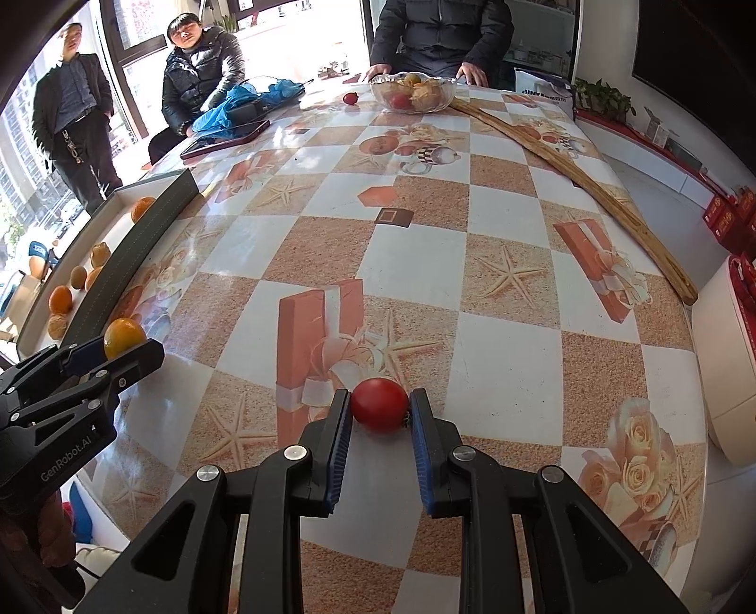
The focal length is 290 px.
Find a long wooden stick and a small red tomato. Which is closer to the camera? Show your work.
Long wooden stick: pixel (586, 184), depth ≈ 20.5 cm
Small red tomato: pixel (379, 405), depth ≈ 10.8 cm
Compare the depths: 10.8 < 20.5
Closer: small red tomato
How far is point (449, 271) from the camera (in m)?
0.170
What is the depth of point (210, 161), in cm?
31.6
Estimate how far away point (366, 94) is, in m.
0.406
